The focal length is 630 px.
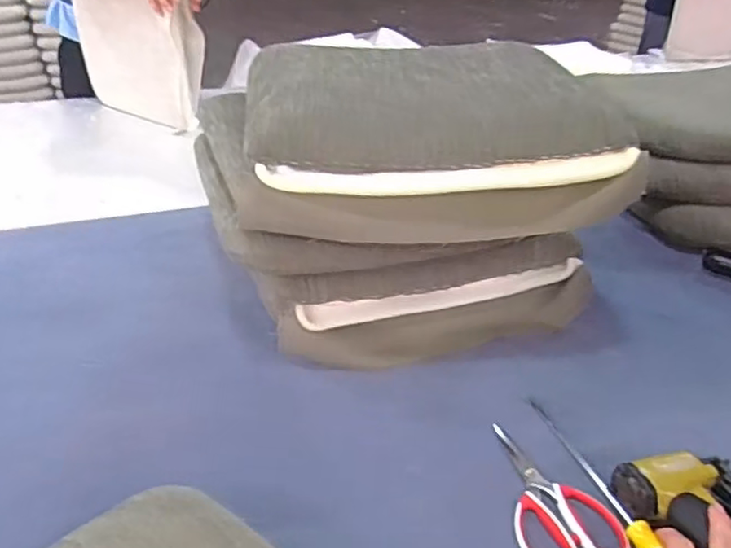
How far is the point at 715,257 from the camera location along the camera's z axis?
102.2 centimetres

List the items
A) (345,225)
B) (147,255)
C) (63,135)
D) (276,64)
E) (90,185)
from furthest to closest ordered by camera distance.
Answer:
(63,135), (90,185), (147,255), (276,64), (345,225)

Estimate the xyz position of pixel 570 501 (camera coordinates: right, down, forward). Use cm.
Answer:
(20.4, 22.6, 62.1)

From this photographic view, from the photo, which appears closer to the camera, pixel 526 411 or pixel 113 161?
pixel 526 411

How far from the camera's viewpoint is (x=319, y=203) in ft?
2.250

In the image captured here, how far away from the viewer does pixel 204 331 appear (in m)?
0.858

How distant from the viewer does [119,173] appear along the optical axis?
1.598 meters

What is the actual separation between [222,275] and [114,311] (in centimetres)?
15.5

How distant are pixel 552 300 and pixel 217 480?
49.4 centimetres

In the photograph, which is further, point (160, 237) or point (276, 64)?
point (160, 237)

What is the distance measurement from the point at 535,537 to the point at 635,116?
30.43 inches

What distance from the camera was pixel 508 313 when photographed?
864 millimetres

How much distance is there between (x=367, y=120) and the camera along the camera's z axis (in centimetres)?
69.7

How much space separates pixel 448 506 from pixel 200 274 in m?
0.511

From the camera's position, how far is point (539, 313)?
34.14 inches

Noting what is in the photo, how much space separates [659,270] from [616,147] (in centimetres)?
37.5

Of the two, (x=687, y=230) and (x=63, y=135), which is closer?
(x=687, y=230)

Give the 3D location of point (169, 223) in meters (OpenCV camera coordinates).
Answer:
(-0.317, -0.082, 1.031)

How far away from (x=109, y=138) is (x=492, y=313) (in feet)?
4.279

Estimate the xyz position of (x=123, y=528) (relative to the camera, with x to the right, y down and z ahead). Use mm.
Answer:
(-199, 209, 522)

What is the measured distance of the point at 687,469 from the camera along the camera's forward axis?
617 millimetres

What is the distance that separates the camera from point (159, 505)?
21.30 inches

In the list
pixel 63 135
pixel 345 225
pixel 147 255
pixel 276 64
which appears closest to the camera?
pixel 345 225
